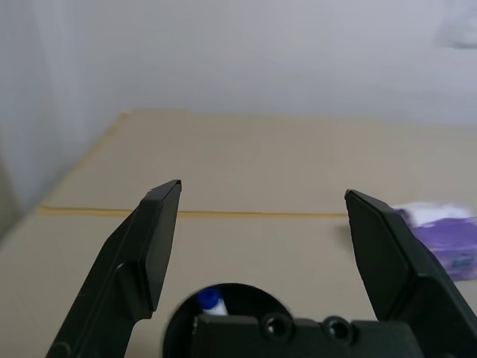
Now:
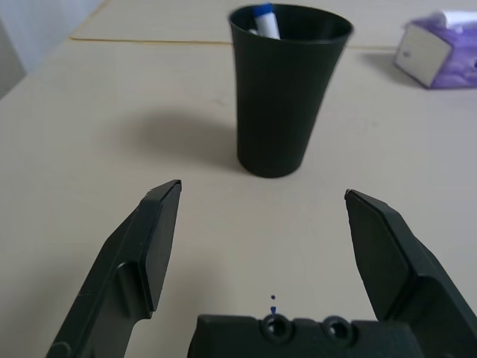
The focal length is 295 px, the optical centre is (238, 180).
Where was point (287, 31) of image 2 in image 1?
[236, 311]
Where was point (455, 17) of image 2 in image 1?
[424, 217]
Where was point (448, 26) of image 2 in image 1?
[418, 224]
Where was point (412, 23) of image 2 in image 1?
hidden
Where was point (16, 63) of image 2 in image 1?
[6, 183]
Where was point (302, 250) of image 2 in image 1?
out of view
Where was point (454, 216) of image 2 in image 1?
out of view
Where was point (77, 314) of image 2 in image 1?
on the gripper
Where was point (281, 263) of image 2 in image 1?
out of view
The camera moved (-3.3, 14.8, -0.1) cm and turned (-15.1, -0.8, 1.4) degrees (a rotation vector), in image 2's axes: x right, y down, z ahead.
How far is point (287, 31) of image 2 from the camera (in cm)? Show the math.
In image 1: (236, 311)
Lens distortion: small
With the camera's turn undone = (236, 311) rotated by (15.1, 0.8, -1.4) degrees = (242, 226)
Disparity in y = 226 - 31 = 195 px
Pixels from centre = 226 - 180 = 46 px
Depth = (focal length * move down - pixels from centre * move ahead) / disparity = (295 * 14.8 - 46 * (-0.1)) / 195 = (4366 - (-4.6)) / 195 = 4370.6 / 195 = 22.4 cm
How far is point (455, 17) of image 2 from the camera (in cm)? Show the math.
In image 1: (424, 217)
Lens distortion: small
With the camera's turn undone = (424, 217) rotated by (15.1, 0.8, -1.4) degrees = (430, 134)
Disparity in y = 134 - 17 = 117 px
Pixels from centre = 134 - 180 = -46 px
Depth = (focal length * move down - pixels from centre * move ahead) / disparity = (295 * 14.8 - (-46) * (-0.1)) / 117 = (4366 - 4.6) / 117 = 4361.4 / 117 = 37.3 cm
